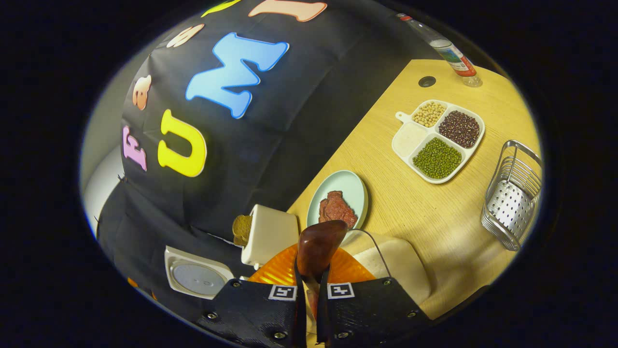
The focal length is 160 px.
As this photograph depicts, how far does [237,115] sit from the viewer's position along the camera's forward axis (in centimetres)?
45.3

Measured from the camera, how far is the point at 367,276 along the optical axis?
75mm

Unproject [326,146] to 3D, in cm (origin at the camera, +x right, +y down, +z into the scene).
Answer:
(5.7, -12.4, 53.6)

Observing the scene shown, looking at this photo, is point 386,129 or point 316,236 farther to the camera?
point 386,129

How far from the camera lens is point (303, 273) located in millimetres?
83

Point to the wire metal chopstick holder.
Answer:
(514,198)

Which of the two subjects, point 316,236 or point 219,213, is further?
point 219,213

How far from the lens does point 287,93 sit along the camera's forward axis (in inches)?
16.58

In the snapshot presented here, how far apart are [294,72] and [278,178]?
0.449m

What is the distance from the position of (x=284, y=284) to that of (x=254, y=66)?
1.893 ft

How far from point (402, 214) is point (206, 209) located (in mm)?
816

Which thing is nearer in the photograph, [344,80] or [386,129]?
[386,129]

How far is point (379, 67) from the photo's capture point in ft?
1.161

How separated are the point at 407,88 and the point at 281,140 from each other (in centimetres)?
45.2

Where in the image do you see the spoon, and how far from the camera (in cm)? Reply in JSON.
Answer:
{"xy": [316, 251], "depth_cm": 7.9}

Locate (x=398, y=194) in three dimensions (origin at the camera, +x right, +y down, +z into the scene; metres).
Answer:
(0.163, 0.035, 0.250)

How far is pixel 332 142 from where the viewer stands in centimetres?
53.0

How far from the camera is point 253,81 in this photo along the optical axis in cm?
38.7

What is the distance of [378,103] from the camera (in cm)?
40.4
